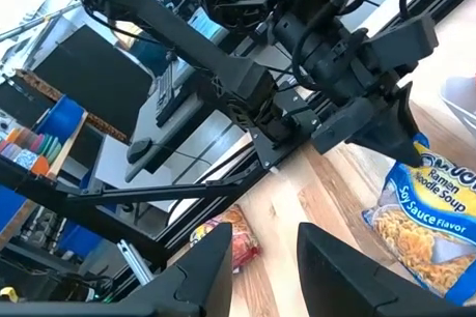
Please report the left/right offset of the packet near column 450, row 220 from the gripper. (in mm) 177 mm to the right
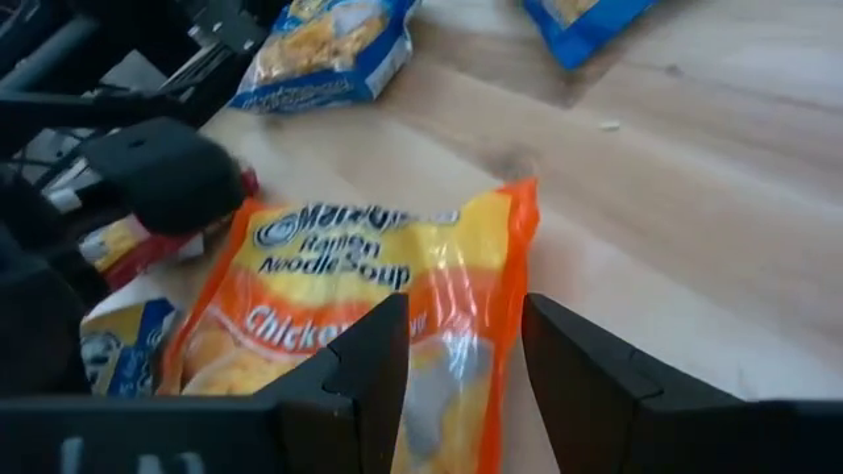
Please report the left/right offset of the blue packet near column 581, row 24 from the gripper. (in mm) 57 mm to the right
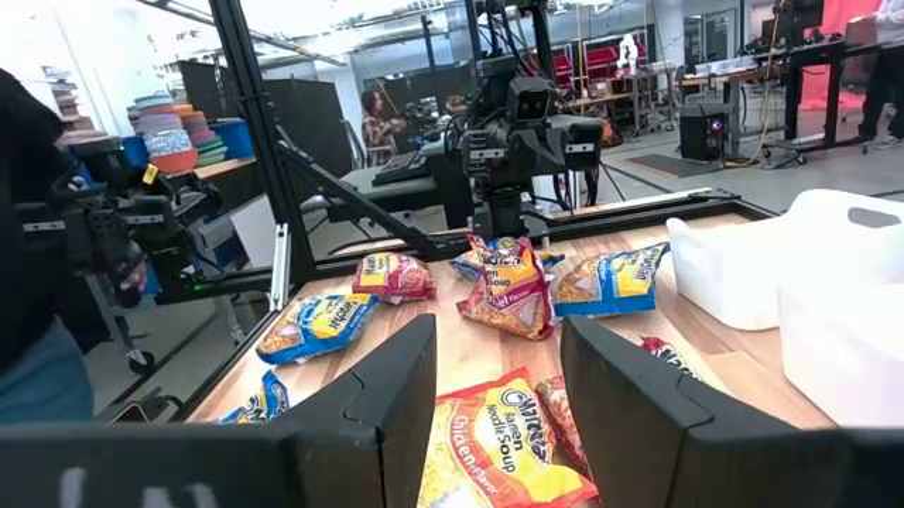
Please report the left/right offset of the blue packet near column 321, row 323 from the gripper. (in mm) 167 mm to the left
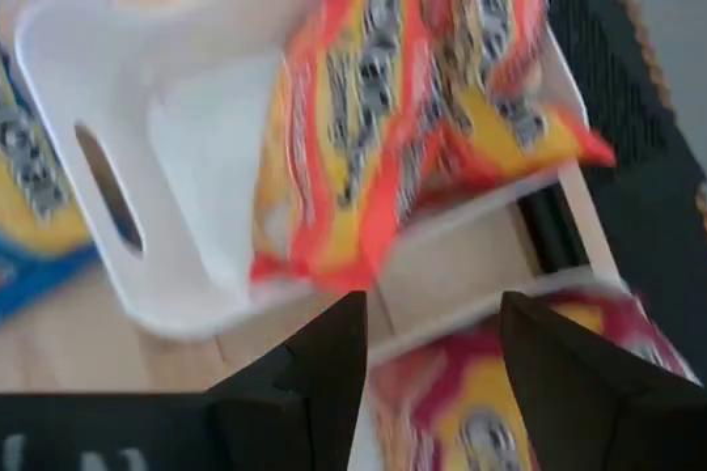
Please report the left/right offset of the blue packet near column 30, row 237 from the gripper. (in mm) 169 mm to the left
